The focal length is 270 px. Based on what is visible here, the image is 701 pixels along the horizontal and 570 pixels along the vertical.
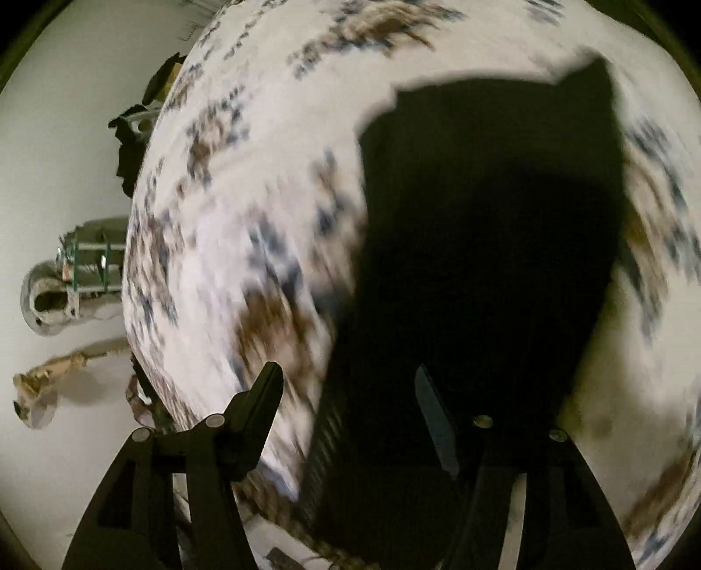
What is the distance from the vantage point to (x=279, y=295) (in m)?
0.270

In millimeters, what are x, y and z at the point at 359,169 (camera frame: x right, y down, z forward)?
(11, -107, 217)

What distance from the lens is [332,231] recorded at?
9.27 inches

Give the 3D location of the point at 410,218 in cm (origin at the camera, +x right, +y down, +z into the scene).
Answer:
(4.9, -5.9, 20.3)

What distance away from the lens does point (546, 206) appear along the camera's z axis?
0.503 feet

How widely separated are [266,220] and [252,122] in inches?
5.34

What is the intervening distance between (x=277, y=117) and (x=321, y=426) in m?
0.342

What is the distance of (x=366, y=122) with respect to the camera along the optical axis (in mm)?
208

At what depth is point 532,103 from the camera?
14.0 cm

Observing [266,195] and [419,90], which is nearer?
[419,90]

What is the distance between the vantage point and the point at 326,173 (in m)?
0.231

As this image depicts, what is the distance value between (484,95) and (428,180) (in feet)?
0.321

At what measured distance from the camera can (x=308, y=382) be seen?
0.267 metres

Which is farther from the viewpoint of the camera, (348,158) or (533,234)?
(348,158)

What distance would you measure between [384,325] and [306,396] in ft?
0.397

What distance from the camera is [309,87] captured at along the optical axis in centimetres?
22.7

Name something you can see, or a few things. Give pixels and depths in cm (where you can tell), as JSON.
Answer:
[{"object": "floral blanket", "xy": [246, 184]}, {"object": "dark garment", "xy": [482, 246], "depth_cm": 18.1}]
